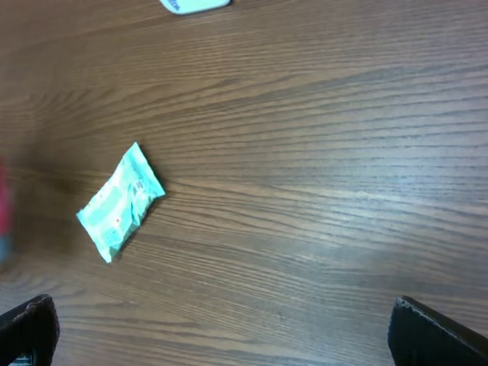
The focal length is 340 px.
* **lateral correction for the packet at [112, 215]:** left
* **the packet at [112, 215] ahead of fingertips along the gripper's pointing direction:** 30.4 cm
